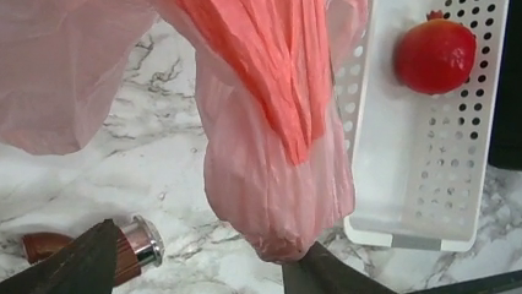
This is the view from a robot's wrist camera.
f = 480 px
If this photo were flipped top-to-bottom, on which side of centre would the red fruit at [438, 52] be: right or left?

Right.

If a tag for the gripper must sit beside it facing away from the red fruit at [438, 52], should it go on the gripper's right or left side?

Left.

